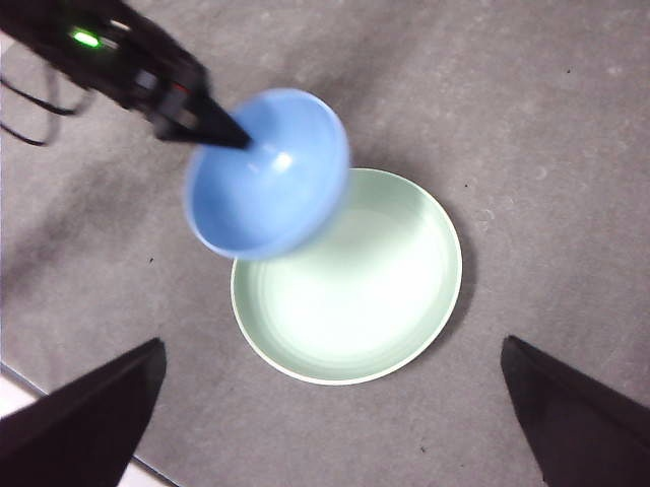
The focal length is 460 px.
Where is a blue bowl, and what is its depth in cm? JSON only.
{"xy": [258, 200], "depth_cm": 39.4}
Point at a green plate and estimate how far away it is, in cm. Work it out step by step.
Position in the image: (343, 309)
Opposite edges: (263, 358), (446, 214)
Span in pixels = sqrt((446 - 263)^2 + (358 - 214)^2) = 233 px
Actual span: about 19.2 cm
Distance from the camera = focal length * actual span / span in pixels = 460 * 19.2 / 233 = 37.9 cm
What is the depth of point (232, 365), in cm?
39.6
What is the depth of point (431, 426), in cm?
34.0
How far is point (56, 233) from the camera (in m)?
0.512
